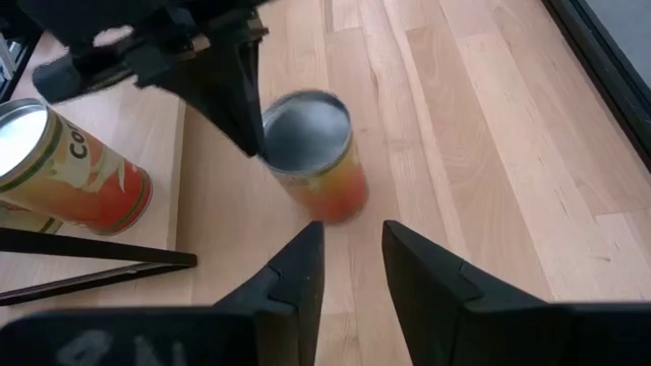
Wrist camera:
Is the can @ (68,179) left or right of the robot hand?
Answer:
left
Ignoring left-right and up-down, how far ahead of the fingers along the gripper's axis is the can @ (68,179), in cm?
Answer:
10.7
